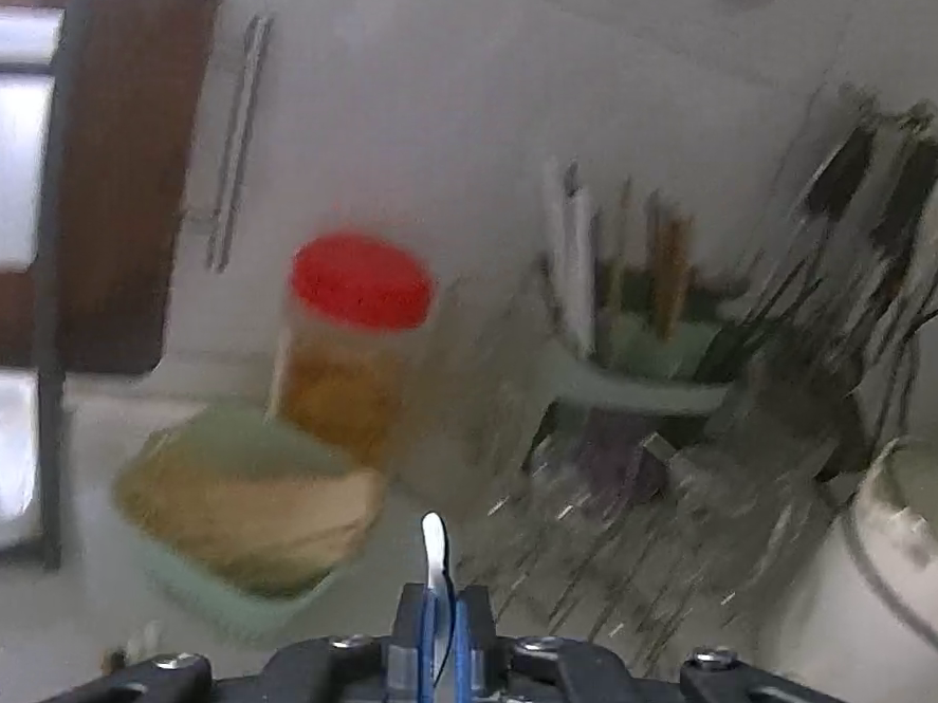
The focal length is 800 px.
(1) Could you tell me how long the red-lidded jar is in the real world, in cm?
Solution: 14.1 centimetres
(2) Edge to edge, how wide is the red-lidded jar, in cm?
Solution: 9.0 centimetres
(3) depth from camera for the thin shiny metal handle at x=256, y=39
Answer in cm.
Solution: 41.5 centimetres
